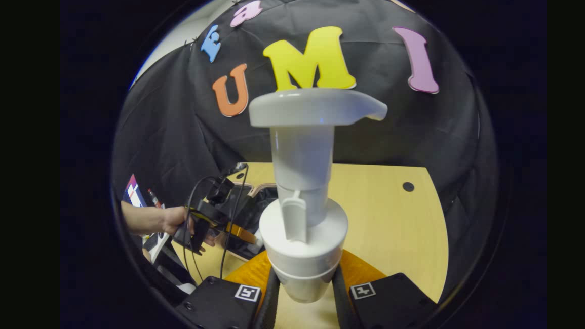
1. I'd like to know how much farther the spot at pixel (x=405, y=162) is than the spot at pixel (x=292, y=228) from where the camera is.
Just about 61.2cm.
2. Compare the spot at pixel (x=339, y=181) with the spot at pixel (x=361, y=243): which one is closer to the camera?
Going with the spot at pixel (x=361, y=243).
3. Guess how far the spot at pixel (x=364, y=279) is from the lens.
The camera is 7.2cm from the spot at pixel (x=364, y=279).
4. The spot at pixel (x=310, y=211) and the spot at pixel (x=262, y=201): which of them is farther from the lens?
That's the spot at pixel (x=262, y=201).
